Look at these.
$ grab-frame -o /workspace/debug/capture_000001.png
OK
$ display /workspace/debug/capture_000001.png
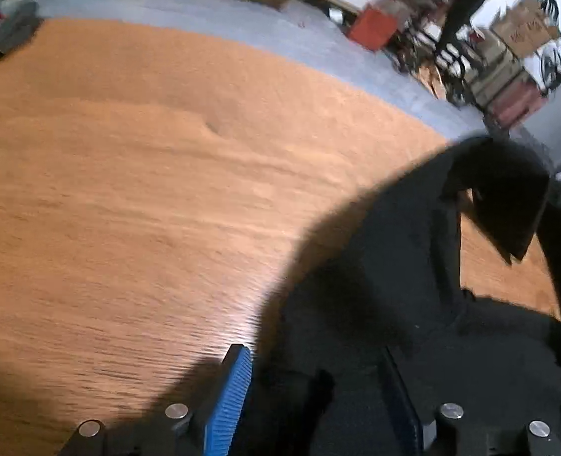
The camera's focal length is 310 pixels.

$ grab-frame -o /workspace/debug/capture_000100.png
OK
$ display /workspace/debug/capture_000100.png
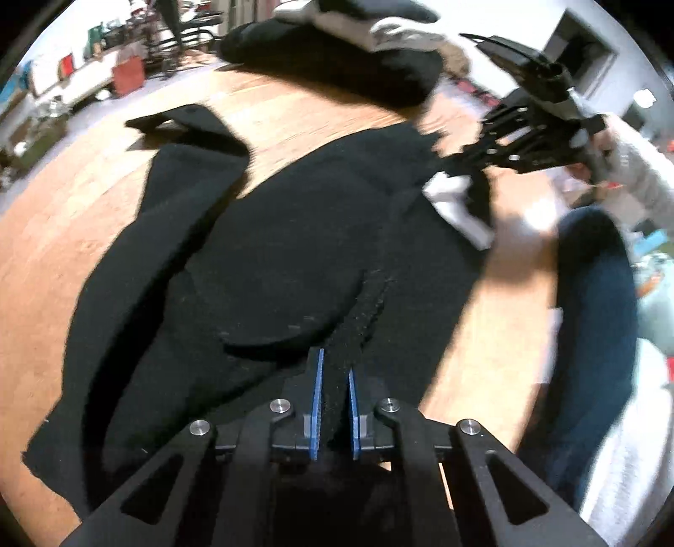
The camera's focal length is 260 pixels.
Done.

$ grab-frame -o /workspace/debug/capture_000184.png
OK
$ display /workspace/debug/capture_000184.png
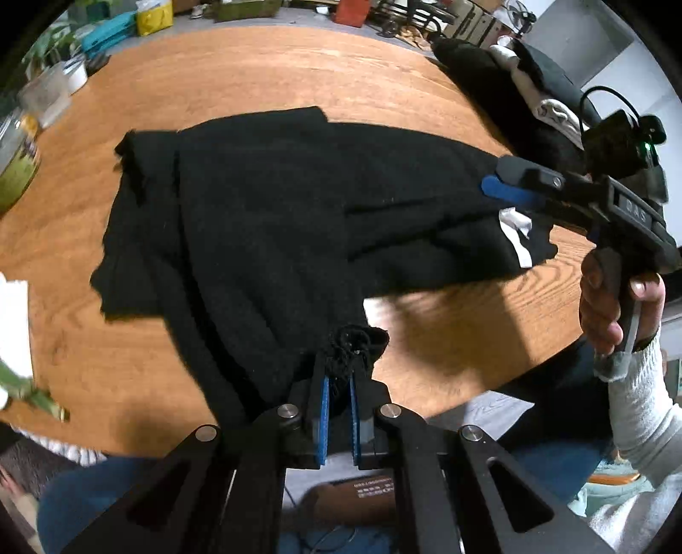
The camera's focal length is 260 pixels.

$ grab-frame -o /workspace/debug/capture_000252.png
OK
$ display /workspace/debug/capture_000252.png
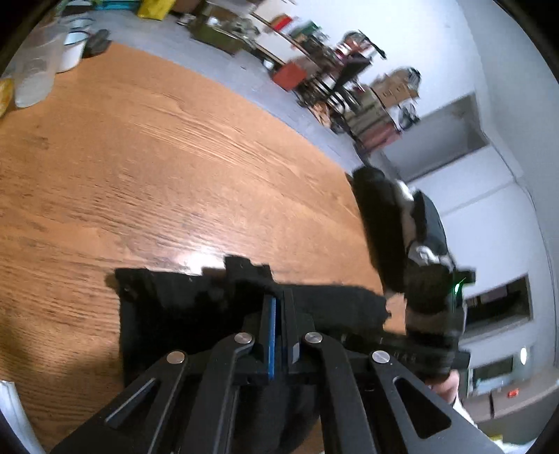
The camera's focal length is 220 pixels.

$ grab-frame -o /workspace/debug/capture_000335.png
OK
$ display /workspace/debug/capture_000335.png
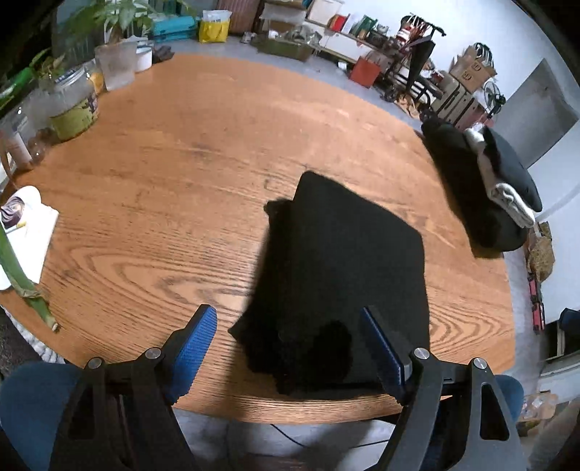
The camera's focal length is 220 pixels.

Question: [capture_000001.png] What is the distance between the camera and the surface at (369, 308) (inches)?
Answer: 5.6 in

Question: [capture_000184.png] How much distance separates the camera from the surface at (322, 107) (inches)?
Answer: 8.8 in

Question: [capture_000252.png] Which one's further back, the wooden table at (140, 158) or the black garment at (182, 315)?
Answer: The wooden table

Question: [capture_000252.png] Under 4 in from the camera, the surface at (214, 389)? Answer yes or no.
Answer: Yes

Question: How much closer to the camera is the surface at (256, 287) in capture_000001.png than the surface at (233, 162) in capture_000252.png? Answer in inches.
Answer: 7.0 in

